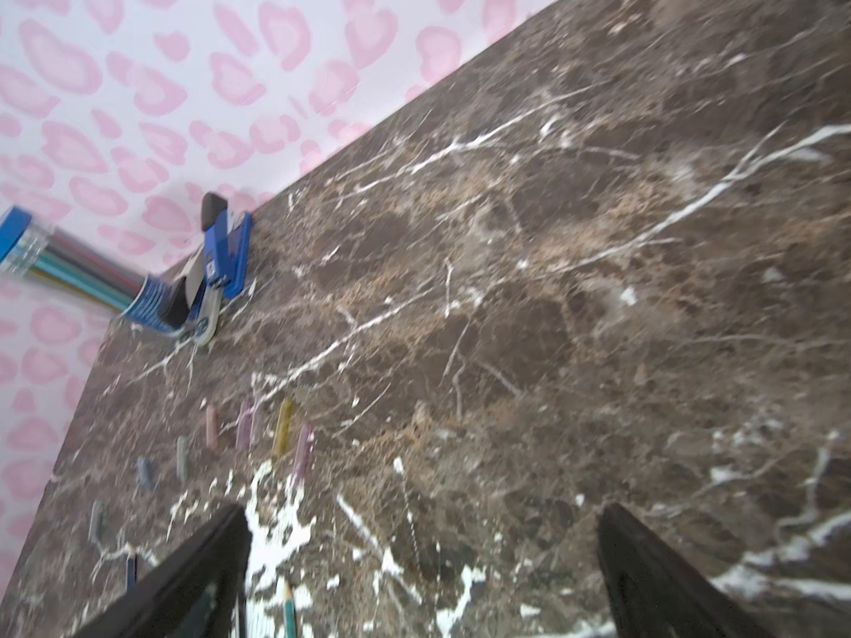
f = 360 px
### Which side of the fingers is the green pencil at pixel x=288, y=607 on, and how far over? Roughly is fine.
Should be 9 centimeters left.

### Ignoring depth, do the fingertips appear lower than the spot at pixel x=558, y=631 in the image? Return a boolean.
False.

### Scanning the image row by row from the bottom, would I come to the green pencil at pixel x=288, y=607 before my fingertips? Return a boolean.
True.

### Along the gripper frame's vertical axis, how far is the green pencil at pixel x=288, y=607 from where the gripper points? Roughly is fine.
I'd say 20 centimeters down.

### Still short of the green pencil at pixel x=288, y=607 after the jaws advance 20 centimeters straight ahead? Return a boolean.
false

